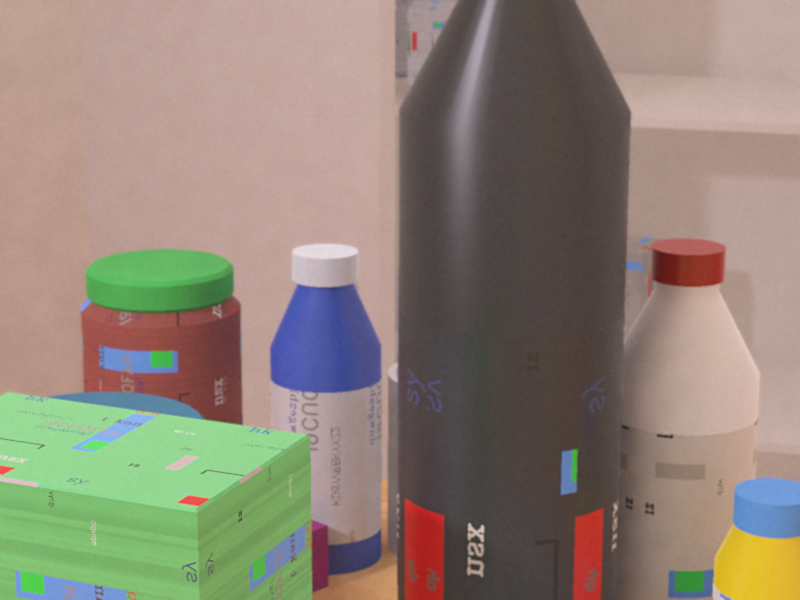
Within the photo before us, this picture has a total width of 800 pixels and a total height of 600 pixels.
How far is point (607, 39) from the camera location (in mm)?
1855

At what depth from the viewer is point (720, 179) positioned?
6.099 feet

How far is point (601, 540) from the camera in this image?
0.756 m

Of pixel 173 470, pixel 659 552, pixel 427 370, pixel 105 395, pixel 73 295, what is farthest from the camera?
pixel 73 295

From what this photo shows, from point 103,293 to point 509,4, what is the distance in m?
0.268

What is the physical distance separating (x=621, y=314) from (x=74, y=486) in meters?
0.300

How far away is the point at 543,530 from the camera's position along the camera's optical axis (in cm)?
73.8

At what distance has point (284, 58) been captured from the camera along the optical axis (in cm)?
144.9

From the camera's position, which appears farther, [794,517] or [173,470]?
[794,517]

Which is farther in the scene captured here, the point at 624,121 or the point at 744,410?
the point at 744,410

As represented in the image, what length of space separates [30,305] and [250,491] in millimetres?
2836

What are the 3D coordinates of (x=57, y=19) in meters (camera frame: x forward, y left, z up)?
(3.201, 0.561, 0.459)

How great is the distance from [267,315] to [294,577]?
98.5 cm

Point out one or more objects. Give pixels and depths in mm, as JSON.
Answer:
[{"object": "bottle", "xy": [333, 399], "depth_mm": 879}]

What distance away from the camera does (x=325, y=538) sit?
88.0 centimetres

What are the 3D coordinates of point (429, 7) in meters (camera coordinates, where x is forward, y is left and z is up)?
(1.690, -0.025, 0.253)

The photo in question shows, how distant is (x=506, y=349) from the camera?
719 millimetres

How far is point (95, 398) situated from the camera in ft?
2.241
